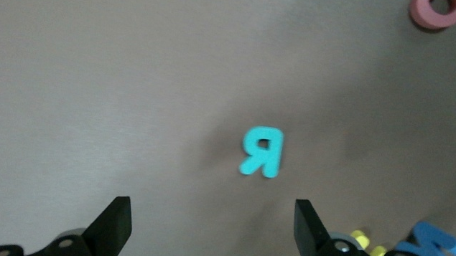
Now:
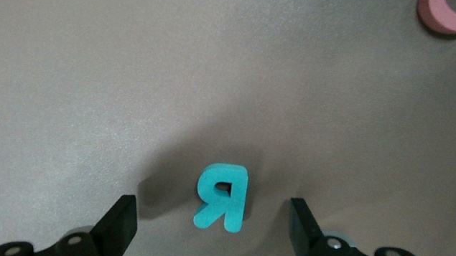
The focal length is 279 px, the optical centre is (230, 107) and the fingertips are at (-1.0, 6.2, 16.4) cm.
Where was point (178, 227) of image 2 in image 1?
[227, 174]
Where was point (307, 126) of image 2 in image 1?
[327, 98]
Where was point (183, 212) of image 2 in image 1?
[231, 162]
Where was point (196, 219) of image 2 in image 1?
[241, 167]
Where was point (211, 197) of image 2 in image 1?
[253, 151]
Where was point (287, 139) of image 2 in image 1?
[312, 108]
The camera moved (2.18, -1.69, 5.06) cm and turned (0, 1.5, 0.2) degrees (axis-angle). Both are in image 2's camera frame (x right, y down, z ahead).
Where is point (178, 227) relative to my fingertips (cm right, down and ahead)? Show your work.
Match in image 1: (227, 174)
Lens distortion: small
Corrected for the turn = (227, 174) rotated by (0, -1.5, -0.2) degrees = (220, 174)
Parallax in y = 174 - 227 = -53 px
Pixels from centre = 174 - 107 = 67 px
Depth = (focal length * move down - pixels from centre * move ahead) / parallax = (279 * (-1.69) - 67 * 5.06) / (-53) = (-471.51 - 339.02) / (-53) = -810.53 / (-53) = 15.3 cm
Right of the camera = (x - centre x) * depth / focal length = (178 - 230) * 15.3 / 279 = -2.9 cm
Down from the camera = (y - centre y) * depth / focal length = (227 - 107) * 15.3 / 279 = 6.6 cm
From the fingertips = (right, down, depth) - fingertips = (-2.9, 6.6, 15.3) - (-1.0, 6.2, 16.4) = (-1.9, 0.4, -1.1) cm
Between the fingers? yes
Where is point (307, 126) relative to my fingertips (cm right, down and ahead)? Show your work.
Match in image 1: (327, 98)
Lens distortion: small
Corrected for the turn = (327, 98) rotated by (0, -1.5, -0.2) degrees = (319, 98)
Parallax in y = 98 - 126 = -28 px
Pixels from centre = 98 - 107 = -9 px
Depth = (focal length * move down - pixels from centre * move ahead) / parallax = (279 * (-1.69) - (-9) * 5.06) / (-28) = (-471.51 - (-45.54)) / (-28) = -425.97 / (-28) = 15.2 cm
Right of the camera = (x - centre x) * depth / focal length = (307 - 230) * 15.2 / 279 = 4.2 cm
Down from the camera = (y - centre y) * depth / focal length = (126 - 107) * 15.2 / 279 = 1.0 cm
From the fingertips = (right, down, depth) - fingertips = (4.2, 1.0, 15.2) - (-1.0, 6.2, 16.4) = (5.2, -5.2, -1.2) cm
Between the fingers? no
